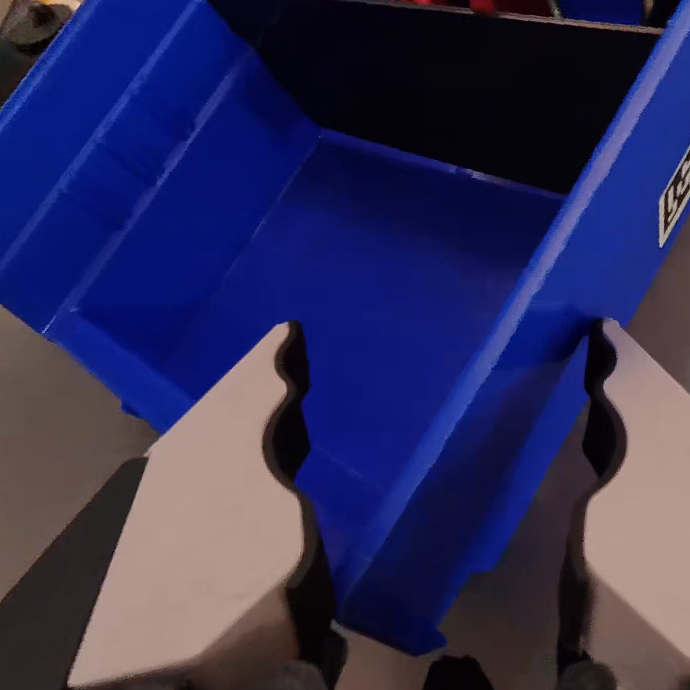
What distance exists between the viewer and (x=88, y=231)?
10.01 inches

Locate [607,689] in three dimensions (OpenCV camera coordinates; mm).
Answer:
(28, 36, 52)

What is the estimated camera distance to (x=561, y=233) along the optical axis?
0.337 ft

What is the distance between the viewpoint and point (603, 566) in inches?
2.57

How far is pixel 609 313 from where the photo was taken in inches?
5.51

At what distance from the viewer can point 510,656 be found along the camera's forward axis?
0.15 m

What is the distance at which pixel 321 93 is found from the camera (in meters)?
0.26

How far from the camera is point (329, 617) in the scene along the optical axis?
0.260ft

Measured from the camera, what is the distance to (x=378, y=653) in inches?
7.03

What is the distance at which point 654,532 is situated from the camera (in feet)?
0.22
